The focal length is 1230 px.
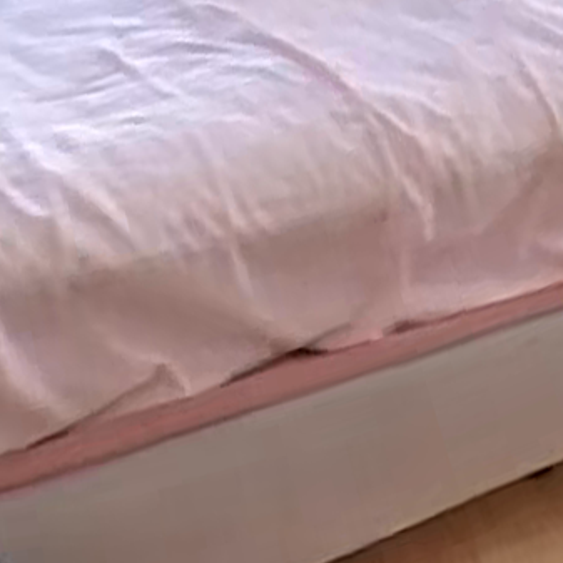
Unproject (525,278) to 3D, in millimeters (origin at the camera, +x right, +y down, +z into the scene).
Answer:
(192, -3, 973)

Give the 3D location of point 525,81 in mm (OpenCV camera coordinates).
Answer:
(191, -157, 969)

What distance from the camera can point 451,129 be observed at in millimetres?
889

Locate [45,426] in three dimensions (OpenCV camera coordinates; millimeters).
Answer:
(-149, 92, 769)

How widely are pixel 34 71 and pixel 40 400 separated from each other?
243 millimetres

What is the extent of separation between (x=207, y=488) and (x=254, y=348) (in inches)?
4.02

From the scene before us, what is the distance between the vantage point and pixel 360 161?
2.749ft

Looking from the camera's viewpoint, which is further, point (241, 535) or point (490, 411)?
point (490, 411)

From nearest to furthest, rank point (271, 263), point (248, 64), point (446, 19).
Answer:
point (271, 263)
point (248, 64)
point (446, 19)

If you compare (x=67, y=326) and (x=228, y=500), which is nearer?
(x=67, y=326)

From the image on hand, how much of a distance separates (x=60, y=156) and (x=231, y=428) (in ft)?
0.697

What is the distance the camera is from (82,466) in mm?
780

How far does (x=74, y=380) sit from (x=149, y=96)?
214 mm

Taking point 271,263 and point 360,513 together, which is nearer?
point 271,263

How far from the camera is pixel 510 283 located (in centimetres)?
96.7

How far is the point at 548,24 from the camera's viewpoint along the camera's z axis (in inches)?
41.13

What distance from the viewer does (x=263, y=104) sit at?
0.874 meters

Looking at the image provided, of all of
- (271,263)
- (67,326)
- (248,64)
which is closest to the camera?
(67,326)

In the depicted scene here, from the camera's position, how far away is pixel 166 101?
858mm

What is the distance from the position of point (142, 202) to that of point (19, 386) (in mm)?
137

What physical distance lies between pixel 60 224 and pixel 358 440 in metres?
0.301

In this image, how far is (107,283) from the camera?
748 millimetres

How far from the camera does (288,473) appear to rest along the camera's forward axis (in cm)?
88.0
